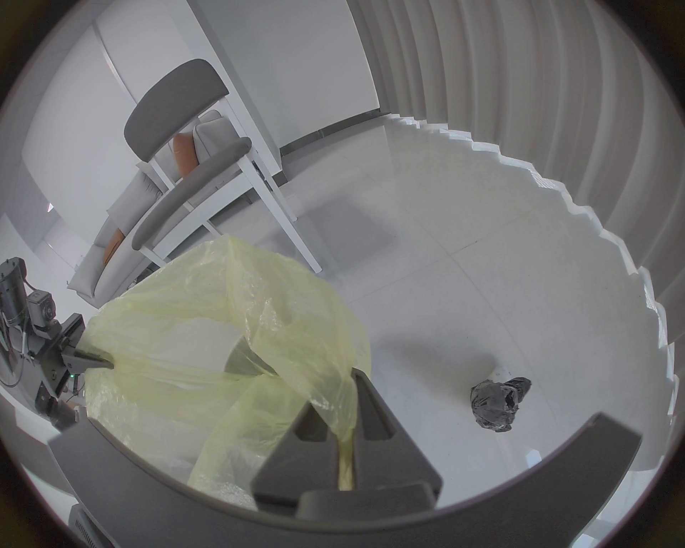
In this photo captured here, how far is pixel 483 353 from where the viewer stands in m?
0.356

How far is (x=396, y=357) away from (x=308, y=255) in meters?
0.394

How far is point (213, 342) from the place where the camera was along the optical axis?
2.097 ft

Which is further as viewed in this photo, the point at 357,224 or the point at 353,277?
the point at 357,224

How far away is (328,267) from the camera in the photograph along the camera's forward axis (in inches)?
25.82

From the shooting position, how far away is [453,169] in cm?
75.1

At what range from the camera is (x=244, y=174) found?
34.2 centimetres

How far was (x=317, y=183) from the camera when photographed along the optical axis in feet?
3.429

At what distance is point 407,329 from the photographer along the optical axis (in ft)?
1.494

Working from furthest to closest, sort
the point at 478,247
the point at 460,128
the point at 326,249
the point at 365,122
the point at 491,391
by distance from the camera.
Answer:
1. the point at 365,122
2. the point at 460,128
3. the point at 326,249
4. the point at 478,247
5. the point at 491,391

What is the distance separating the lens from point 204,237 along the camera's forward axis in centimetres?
122.6

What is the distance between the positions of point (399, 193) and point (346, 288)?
0.495 m

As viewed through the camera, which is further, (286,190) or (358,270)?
(286,190)

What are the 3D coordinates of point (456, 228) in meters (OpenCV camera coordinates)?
(0.395, -0.157, 0.568)

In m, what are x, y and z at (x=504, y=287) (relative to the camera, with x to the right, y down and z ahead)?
(0.454, 0.036, 0.414)

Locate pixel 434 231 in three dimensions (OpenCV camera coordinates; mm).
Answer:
(317, -148, 592)

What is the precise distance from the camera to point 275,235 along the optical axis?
87.9 cm

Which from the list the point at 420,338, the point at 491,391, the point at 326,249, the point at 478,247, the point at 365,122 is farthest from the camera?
the point at 365,122

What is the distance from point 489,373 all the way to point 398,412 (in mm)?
233

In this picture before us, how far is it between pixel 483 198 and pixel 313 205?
2.588 ft

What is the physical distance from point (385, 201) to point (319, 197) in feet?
1.207

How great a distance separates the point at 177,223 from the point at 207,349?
56.5cm

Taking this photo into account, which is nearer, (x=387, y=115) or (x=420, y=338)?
(x=420, y=338)
